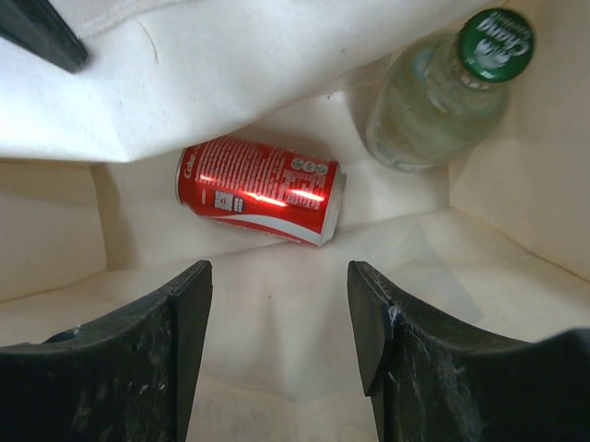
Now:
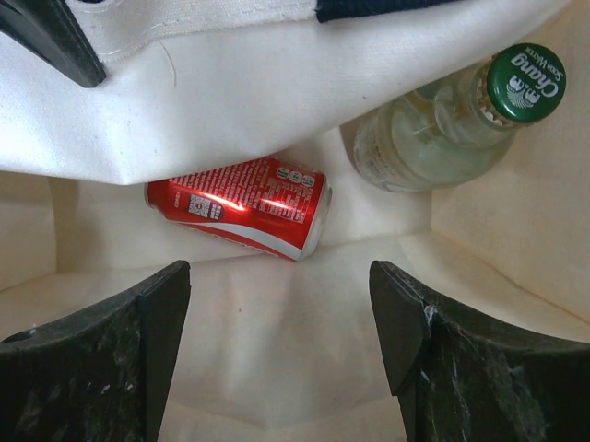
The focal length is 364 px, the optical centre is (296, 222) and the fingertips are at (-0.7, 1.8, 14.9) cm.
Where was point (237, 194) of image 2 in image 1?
[256, 186]
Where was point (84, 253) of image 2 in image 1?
[129, 250]
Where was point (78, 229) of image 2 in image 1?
[122, 228]
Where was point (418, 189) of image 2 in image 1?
[426, 164]
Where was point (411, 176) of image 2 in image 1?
[414, 150]
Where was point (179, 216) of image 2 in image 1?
[207, 212]
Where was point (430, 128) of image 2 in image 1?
[422, 100]
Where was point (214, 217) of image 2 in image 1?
[237, 210]
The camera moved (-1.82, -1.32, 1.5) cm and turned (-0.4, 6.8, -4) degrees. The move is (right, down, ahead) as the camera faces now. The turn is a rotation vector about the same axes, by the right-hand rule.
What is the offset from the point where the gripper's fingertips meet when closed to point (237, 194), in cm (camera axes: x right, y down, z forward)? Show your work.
In image 1: (256, 186)
Lens distortion: small
With the camera's turn undone = (256, 186) rotated by (0.4, -6.8, 4) degrees = (214, 178)
Disparity in x = 214 - 237 = -23 px
Pixels from centre = 214 - 296 = -82 px
Depth = (focal length · move right - pixels from centre · move ahead) / disparity = (364 · (-1.82) - (-82) · 1.5) / (-23) = (-662.48 - (-123)) / (-23) = -539.48 / (-23) = 23.5 cm
Right of the camera = (x - centre x) · depth / focal length = (237 - 296) · 23.5 / 364 = -3.8 cm
Down from the camera = (y - centre y) · depth / focal length = (194 - 222) · 23.5 / 364 = -1.8 cm
Offset = (right, down, depth) - fingertips = (-3.8, -1.8, 23.5) - (-0.7, 1.8, 14.9) = (-3.1, -3.6, 8.6) cm
Between the fingers? no
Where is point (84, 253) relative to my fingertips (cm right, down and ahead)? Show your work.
In image 1: (129, 250)
Lens distortion: small
With the camera's turn undone = (129, 250) rotated by (0.4, -6.8, 4) degrees = (72, 235)
Disparity in y = 235 - 253 = -18 px
Pixels from centre = 235 - 222 = 13 px
Depth = (focal length · move down - pixels from centre · move ahead) / disparity = (364 · (-1.32) - 13 · 1.5) / (-18) = (-480.48 - 19.5) / (-18) = -499.98 / (-18) = 27.8 cm
Right of the camera ≈ -16.4 cm
Down from the camera ≈ 2.4 cm
Offset = (right, down, depth) - fingertips = (-16.4, 2.4, 27.8) - (-0.7, 1.8, 14.9) = (-15.7, 0.6, 12.9) cm
Between the fingers? no
